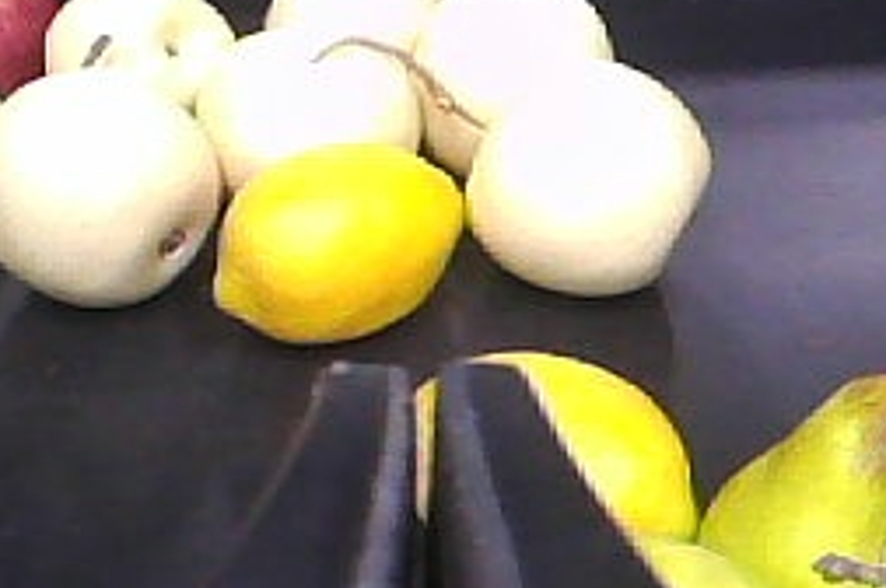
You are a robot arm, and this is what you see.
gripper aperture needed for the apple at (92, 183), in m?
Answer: 0.084 m, roughly.
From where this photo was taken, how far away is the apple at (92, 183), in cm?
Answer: Estimated at 58.5 cm.
